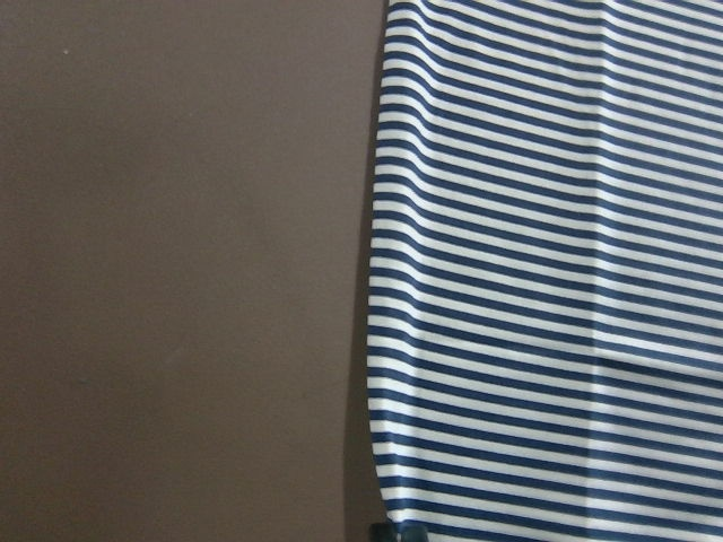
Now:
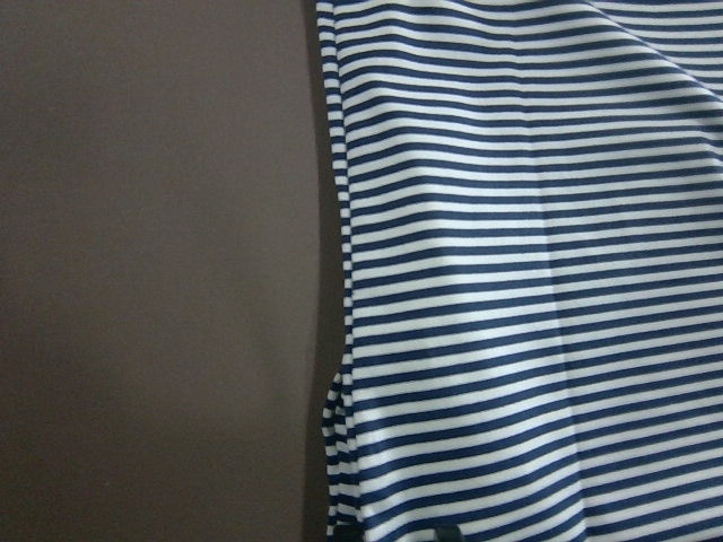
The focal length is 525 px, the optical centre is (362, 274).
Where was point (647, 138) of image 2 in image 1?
out of view
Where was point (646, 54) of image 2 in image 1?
out of view
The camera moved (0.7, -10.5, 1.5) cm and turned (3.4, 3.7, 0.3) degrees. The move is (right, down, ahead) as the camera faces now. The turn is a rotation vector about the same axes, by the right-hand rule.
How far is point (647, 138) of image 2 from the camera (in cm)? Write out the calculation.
In image 1: out of view, so can't triangulate
Depth ≈ 22.5 cm
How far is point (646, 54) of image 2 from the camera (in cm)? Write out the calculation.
In image 1: out of view, so can't triangulate
Depth ≈ 22.8 cm
